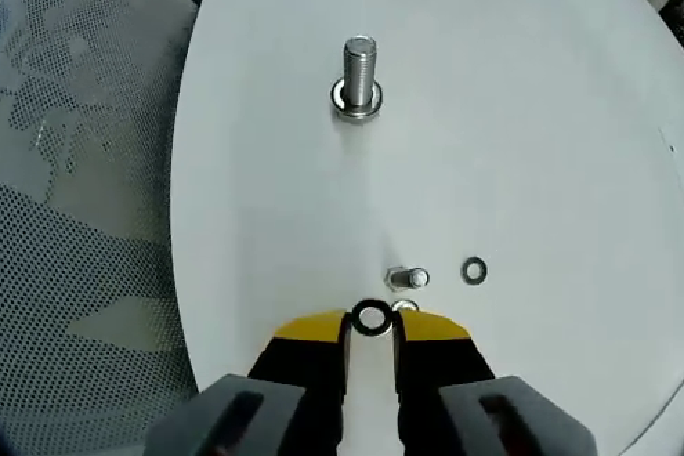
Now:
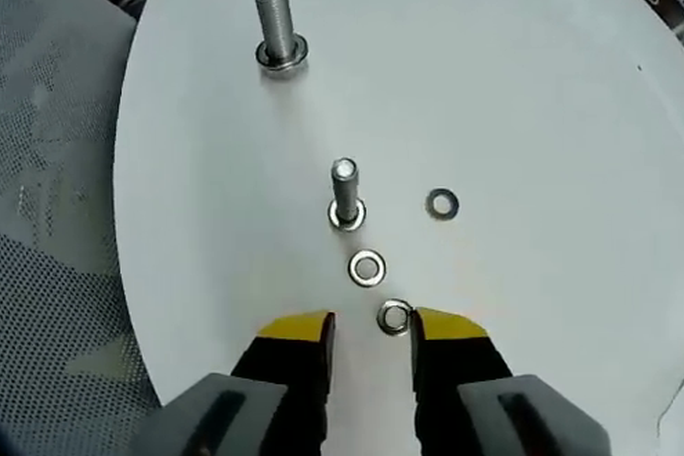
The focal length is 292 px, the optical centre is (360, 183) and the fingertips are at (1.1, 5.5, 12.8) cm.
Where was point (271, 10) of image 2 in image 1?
[358, 66]
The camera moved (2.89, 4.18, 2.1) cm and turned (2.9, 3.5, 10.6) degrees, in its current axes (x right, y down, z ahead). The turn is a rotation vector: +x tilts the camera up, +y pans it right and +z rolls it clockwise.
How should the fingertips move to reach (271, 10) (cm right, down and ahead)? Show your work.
In image 1: (358, 66)
Lens distortion: too large to triangulate
Estimated depth ≈ 14.2 cm
Right of the camera ≈ -5.2 cm
Down from the camera ≈ -10.0 cm
From the fingertips = (right, down, depth) - fingertips = (-5.2, -10.0, 14.2) - (1.1, 5.5, 12.8) = (-6.3, -15.5, 1.4) cm
Between the fingers? no
